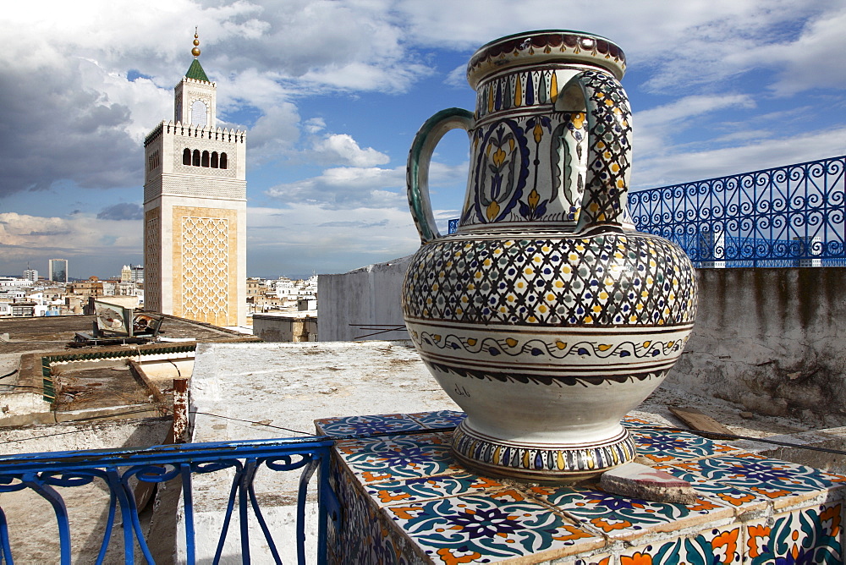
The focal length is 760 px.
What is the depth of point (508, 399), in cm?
77.8
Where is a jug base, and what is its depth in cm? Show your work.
Location: (541, 456)
Edges: (453, 454), (632, 459)
Span in pixels = √((632 - 453)² + (459 - 454)²) = 179 px
Physical span ≈ 18.9 cm
Depth = focal length · physical span / span in pixels = 760 · 18.9 / 179 = 80.2 cm
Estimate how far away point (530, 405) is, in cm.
77.5
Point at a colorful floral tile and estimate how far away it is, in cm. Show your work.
Location: (627, 512)
Edges: (529, 491), (730, 517)
Span in pixels = √((730 - 529)² + (517 - 491)²) = 203 px
Physical span ≈ 19.4 cm
Depth = focal length · physical span / span in pixels = 760 · 19.4 / 203 = 72.6 cm
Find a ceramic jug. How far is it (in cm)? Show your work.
Location: (545, 264)
Edges: (538, 34), (552, 480)
Span in pixels = √((552 - 538)² + (480 - 34)²) = 446 px
Physical span ≈ 45.8 cm
Depth = focal length · physical span / span in pixels = 760 · 45.8 / 446 = 78.0 cm
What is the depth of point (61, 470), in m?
0.786
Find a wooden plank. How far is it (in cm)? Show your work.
Location: (699, 420)
Edges: (669, 408), (732, 434)
Span in pixels = √((732 - 669)² + (434 - 408)²) = 68 px
Physical span ≈ 17.6 cm
Depth = focal length · physical span / span in pixels = 760 · 17.6 / 68 = 196.7 cm
